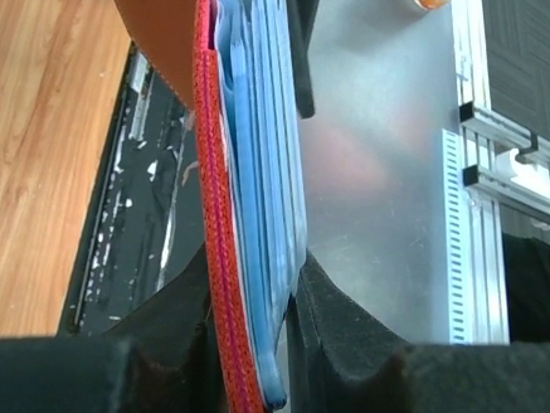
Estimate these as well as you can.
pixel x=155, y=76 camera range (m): 0.55
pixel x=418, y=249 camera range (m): 0.72
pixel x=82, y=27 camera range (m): 0.52
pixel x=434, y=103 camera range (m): 0.82
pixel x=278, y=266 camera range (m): 0.10
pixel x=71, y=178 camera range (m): 0.48
